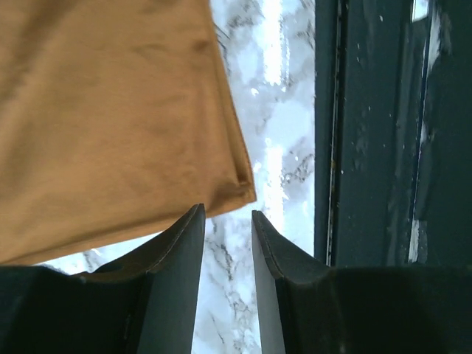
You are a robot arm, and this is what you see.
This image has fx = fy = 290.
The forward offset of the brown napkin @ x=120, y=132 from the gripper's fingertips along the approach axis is 68 millimeters.
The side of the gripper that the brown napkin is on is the left.
